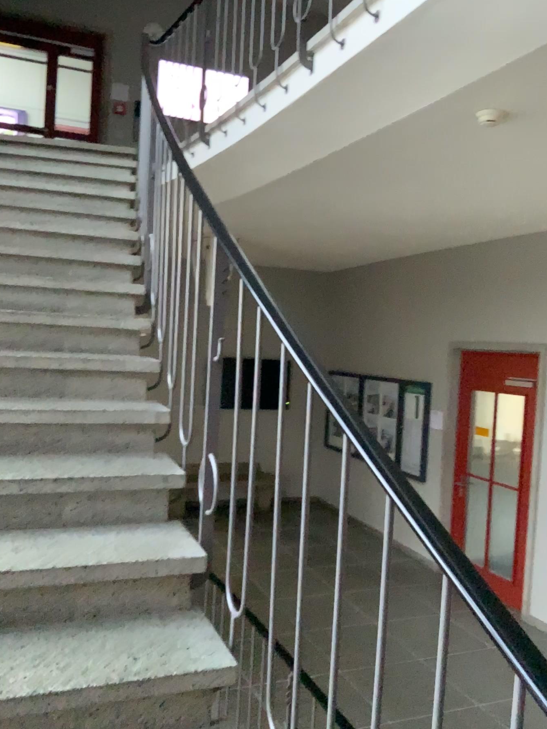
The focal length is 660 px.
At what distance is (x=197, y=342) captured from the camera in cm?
218

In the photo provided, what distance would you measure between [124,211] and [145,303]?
1.12 metres

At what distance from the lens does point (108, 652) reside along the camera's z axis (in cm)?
155

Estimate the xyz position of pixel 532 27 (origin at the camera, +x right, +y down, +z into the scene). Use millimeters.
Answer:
(883, -1154, 2240)

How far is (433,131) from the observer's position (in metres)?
3.24

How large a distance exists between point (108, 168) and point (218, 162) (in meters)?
0.89

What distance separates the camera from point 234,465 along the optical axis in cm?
171

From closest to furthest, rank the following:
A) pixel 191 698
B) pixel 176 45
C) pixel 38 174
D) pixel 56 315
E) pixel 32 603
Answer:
pixel 191 698, pixel 32 603, pixel 56 315, pixel 38 174, pixel 176 45

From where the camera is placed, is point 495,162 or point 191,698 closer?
point 191,698

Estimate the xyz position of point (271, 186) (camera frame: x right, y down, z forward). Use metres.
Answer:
(-0.02, -1.23, 4.52)

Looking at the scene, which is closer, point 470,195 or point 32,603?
point 32,603

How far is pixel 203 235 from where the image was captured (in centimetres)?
223

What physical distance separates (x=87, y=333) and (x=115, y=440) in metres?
0.71

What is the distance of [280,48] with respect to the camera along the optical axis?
3.46m

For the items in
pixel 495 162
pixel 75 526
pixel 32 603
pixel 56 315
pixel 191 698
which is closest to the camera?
pixel 191 698

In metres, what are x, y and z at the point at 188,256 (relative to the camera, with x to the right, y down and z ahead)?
(-0.29, -0.37, 2.25)

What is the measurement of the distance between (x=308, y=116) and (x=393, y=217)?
1727 millimetres

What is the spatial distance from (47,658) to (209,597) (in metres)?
0.48

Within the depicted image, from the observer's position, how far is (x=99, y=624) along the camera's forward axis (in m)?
1.68

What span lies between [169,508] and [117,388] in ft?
1.92

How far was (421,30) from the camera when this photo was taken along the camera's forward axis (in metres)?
2.46

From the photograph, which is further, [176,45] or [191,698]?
[176,45]

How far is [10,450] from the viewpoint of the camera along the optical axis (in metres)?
2.14
